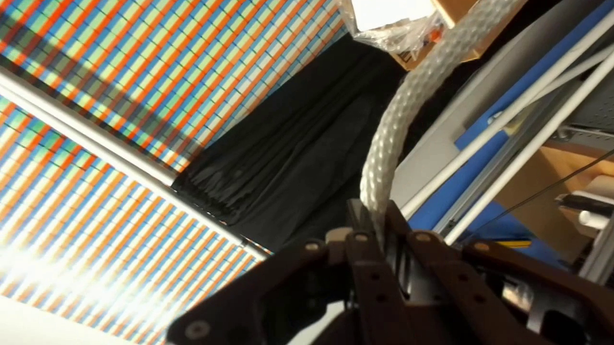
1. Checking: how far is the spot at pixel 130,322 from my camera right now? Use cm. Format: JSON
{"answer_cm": 120.8}
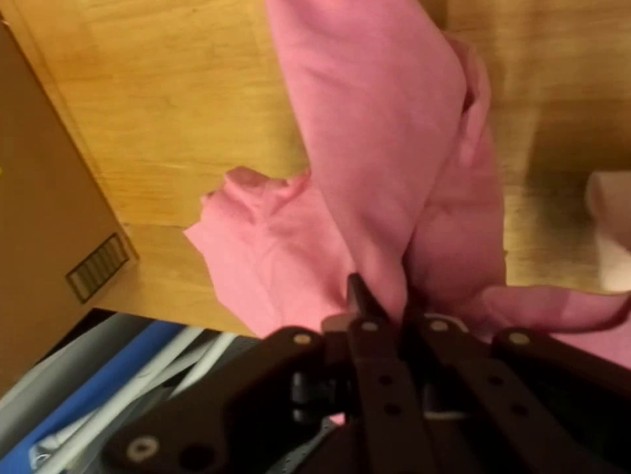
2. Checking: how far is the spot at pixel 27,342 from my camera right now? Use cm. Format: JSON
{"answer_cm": 42.0}
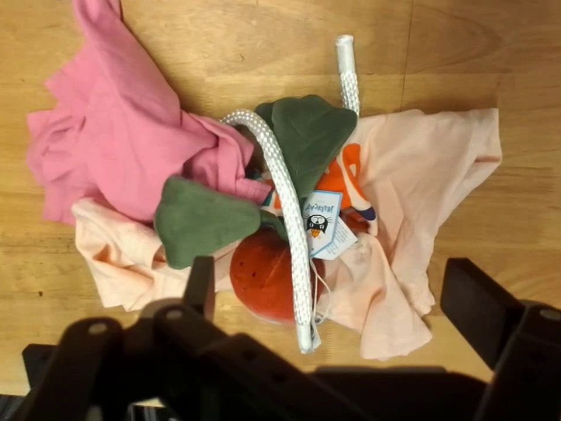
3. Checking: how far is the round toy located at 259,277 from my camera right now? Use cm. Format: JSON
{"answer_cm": 34.3}
